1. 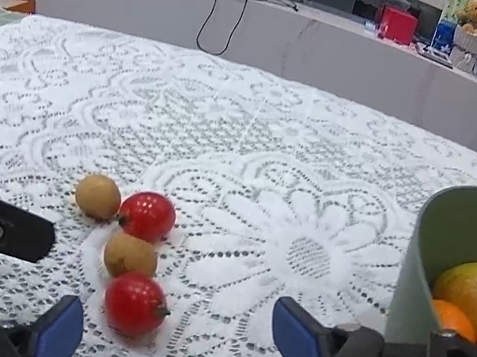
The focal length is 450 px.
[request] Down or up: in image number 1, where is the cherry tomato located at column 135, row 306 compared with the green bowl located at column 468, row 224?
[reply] down
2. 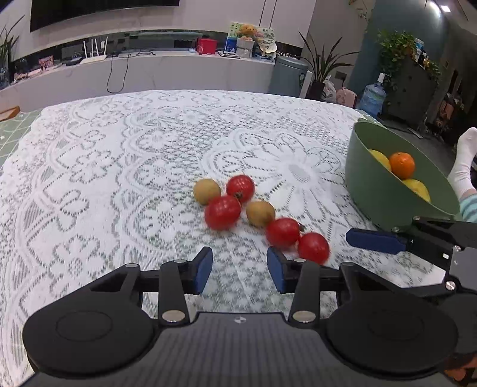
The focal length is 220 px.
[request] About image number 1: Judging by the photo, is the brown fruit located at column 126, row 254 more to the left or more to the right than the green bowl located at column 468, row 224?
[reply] left
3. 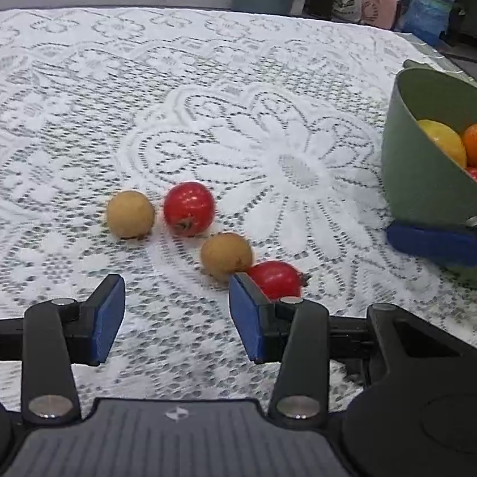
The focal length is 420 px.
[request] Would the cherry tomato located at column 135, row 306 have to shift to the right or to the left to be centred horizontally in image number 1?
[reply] right
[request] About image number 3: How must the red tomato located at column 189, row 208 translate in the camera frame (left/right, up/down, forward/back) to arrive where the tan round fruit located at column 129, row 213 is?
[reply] 3.2 cm left, 0.2 cm down, 0.7 cm back
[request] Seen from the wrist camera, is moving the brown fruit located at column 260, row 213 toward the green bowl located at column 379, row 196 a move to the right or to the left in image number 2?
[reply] right
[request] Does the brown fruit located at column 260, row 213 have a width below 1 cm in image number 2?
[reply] no
